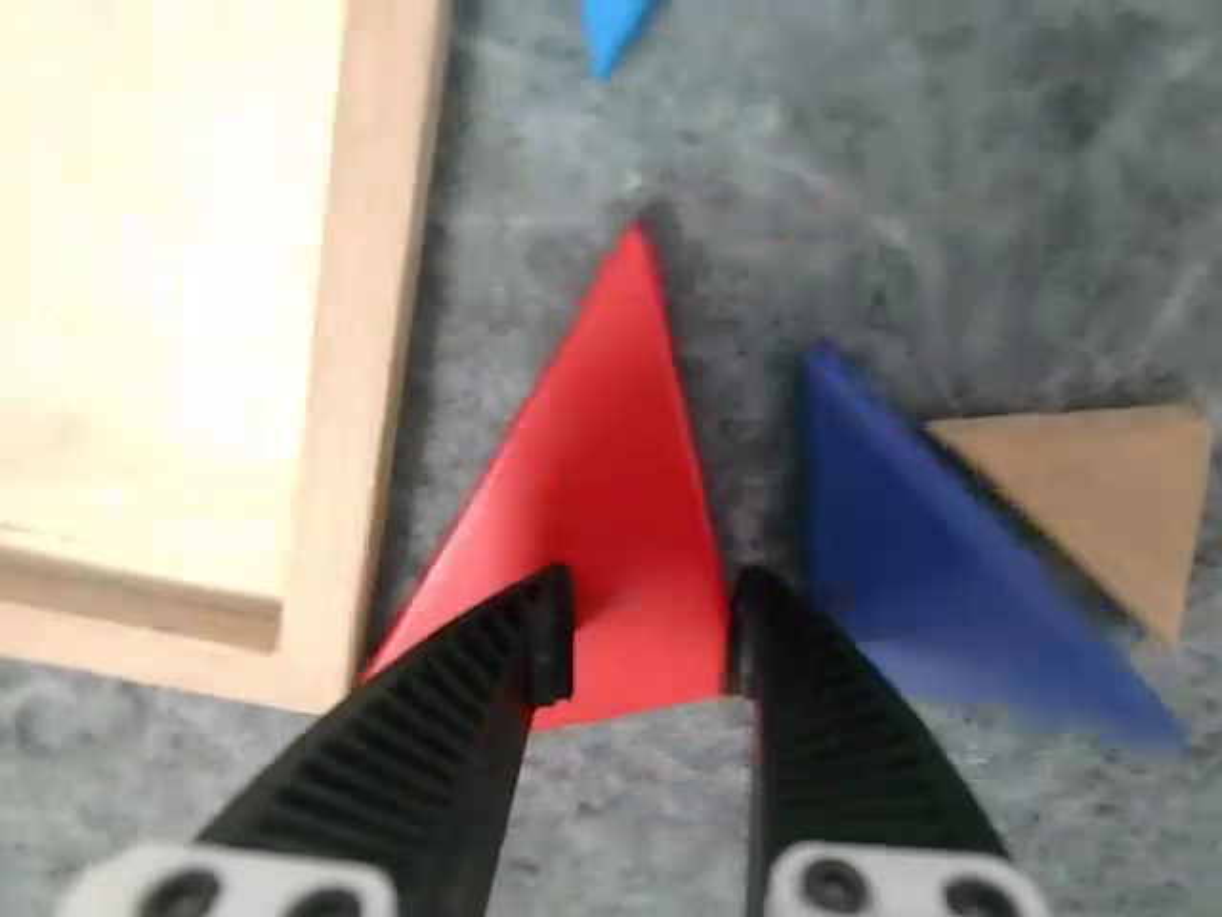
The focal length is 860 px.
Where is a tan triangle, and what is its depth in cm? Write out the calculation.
Location: (1100, 488)
Endpoints: (1047, 538), (1171, 403)
Size in pixels = √((1171 − 1047)² + (538 − 403)²) = 183 px
True size ≈ 2.4 cm
Depth = focal length × true size / size in pixels = 860 × 2.4 / 183 = 11.3 cm
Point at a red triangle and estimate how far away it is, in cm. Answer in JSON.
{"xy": [602, 480], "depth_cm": 11.6}
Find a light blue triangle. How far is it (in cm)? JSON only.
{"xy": [615, 29], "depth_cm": 9.3}
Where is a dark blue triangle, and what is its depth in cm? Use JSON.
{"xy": [936, 572], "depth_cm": 10.4}
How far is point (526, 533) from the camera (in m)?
0.12
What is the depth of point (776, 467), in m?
0.12
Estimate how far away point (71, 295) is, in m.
0.11
